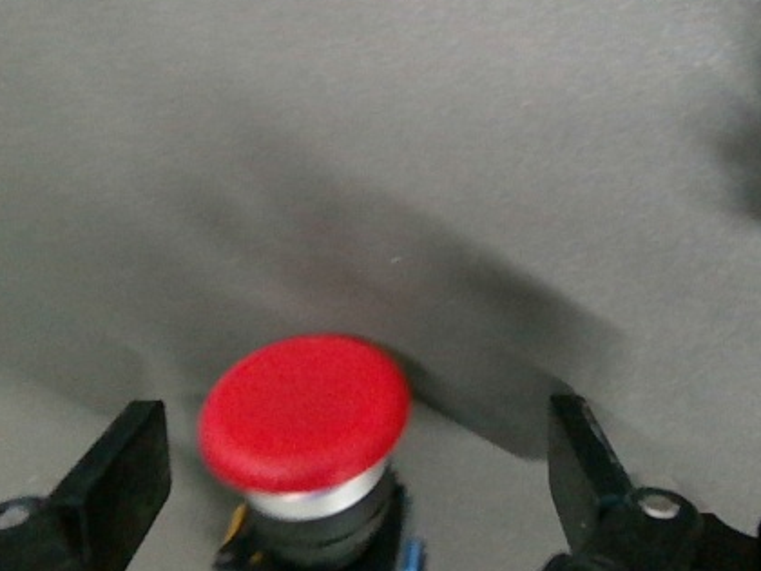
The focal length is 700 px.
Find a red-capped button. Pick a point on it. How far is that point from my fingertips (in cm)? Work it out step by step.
Where the fingertips would meet: pixel (360, 449), depth ≈ 16.4 cm
Red-capped button: pixel (312, 410), depth ≈ 12.8 cm
Ahead = object depth − fingertip depth = 12.8 − 16.4 = -3.6 cm
Right of the fingertips ≈ -0.6 cm
Down from the fingertips ≈ -2.1 cm
Straight-line distance = √(ahead² + right² + down²) = √((-3.6)² + (-0.6)² + (-2.1)²) = 4.2 cm
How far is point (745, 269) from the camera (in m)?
0.129
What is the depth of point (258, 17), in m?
0.123
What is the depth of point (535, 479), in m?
0.151
